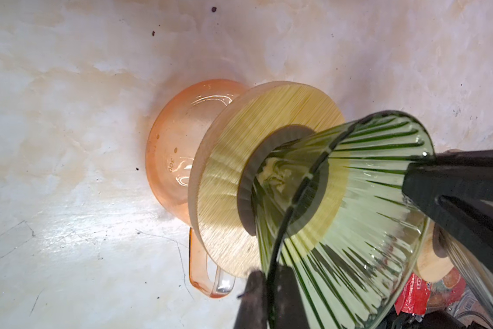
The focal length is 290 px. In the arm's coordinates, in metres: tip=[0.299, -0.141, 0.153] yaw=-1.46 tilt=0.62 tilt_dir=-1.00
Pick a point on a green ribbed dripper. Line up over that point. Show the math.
Green ribbed dripper: pixel (360, 172)
Spot straight below the gripper: (207, 223)
Offset right in the picture ~ 0.075 m
Offset up in the picture ~ 0.015 m
Picture right, in the arm's axes = (cos(yaw), sin(yaw)) = (cos(-1.46), sin(-1.46)) = (0.111, -0.994)
Picture up, in the arm's axes = (-sin(yaw), cos(yaw)) = (0.994, 0.111)
Move = offset right * picture right + offset up * picture up = 0.075 * (0.111, -0.994) + 0.015 * (0.994, 0.111) = (0.023, -0.073) m
Target = tip + move = (0.299, -0.141) + (0.023, -0.073) = (0.322, -0.214) m
Length of the move = sqrt(0.023**2 + (-0.073)**2) = 0.077 m
Lined up before moving (within 0.02 m)? 0.077 >= 0.02, so no
